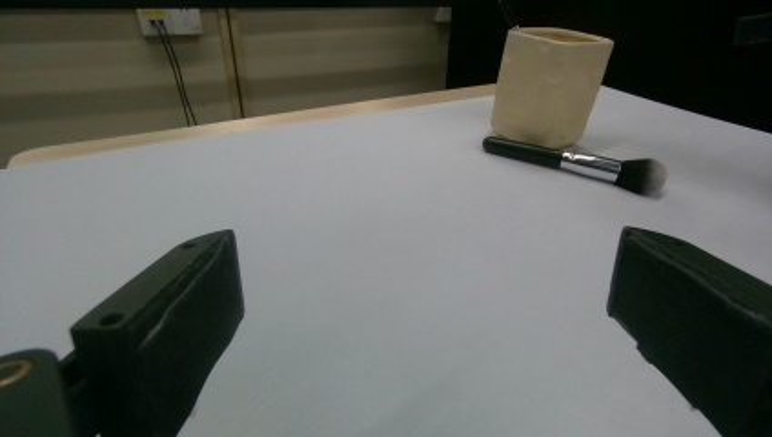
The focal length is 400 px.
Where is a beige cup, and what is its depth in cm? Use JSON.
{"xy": [556, 59], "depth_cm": 35.8}
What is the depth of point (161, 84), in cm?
128.2
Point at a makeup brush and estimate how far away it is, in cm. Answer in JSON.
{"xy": [639, 175], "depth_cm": 34.7}
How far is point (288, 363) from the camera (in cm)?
19.0
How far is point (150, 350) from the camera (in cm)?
6.1
